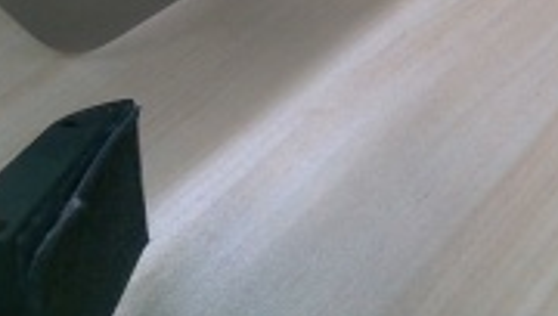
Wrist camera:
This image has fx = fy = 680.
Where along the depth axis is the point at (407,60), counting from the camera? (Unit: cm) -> In this image, the depth of the point at (407,60) is roughly 15.7 centimeters.
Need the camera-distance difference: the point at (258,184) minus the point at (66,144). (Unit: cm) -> Along the optical axis, the point at (258,184) is offset behind the point at (66,144) by 5.7 centimeters.
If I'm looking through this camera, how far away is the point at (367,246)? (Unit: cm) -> The depth of the point at (367,246) is 13.6 centimeters.
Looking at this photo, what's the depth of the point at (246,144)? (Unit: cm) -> Along the camera's viewing axis, the point at (246,144) is 14.3 centimeters out.
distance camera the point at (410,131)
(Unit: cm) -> From the lens, the point at (410,131) is about 14.9 centimeters away.
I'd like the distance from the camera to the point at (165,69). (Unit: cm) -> Seen from the camera, the point at (165,69) lies at a depth of 14.9 centimeters.
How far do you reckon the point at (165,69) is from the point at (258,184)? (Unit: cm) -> The distance of the point at (165,69) from the point at (258,184) is about 3.4 centimeters.
